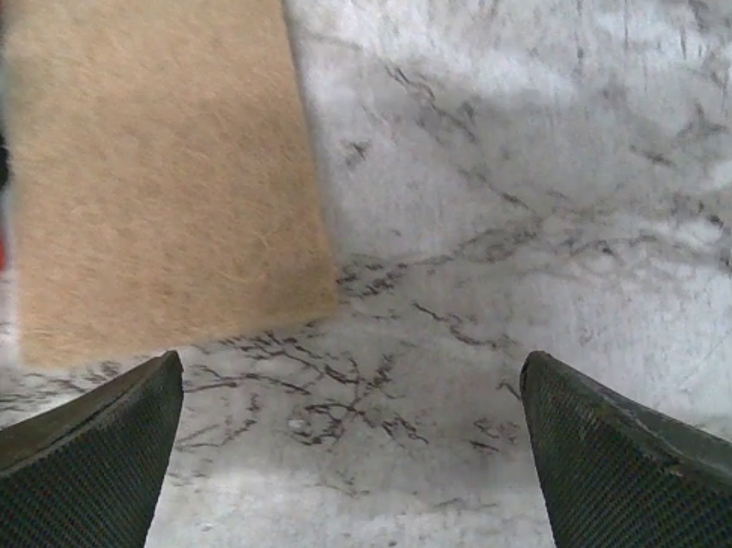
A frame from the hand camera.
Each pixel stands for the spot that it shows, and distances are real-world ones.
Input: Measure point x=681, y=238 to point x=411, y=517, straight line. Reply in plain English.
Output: Around 12.9cm, point to point.
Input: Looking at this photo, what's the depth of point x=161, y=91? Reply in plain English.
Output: It's roughly 20.4cm from the lens.
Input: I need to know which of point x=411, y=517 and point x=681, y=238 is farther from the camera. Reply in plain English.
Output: Point x=681, y=238, I'd say.
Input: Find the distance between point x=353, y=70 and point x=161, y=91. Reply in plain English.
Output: It's about 6.8cm.
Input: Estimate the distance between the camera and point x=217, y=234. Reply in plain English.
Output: Somewhere near 19.2cm.
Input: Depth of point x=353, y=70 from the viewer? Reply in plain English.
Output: Close to 21.7cm.
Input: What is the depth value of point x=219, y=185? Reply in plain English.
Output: It's roughly 19.6cm from the lens.
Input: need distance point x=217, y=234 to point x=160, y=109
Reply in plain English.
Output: Estimated: 4.9cm.
